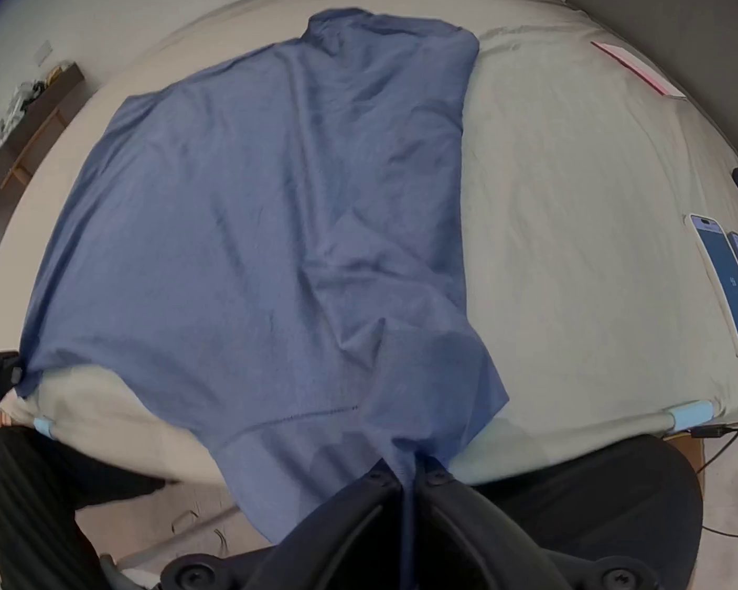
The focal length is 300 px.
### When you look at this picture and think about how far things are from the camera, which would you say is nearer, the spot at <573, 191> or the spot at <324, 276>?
It's the spot at <324, 276>.

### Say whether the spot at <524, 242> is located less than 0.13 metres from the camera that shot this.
Nope.

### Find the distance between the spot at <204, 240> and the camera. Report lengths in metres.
Looks like 0.200 metres.

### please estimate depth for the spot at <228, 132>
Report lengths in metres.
It's about 0.255 metres away.

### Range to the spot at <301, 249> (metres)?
I'd say 0.182 metres.

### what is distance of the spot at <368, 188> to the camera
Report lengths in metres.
About 0.197 metres from the camera.

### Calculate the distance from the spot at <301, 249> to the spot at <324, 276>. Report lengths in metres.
I'd say 0.029 metres.

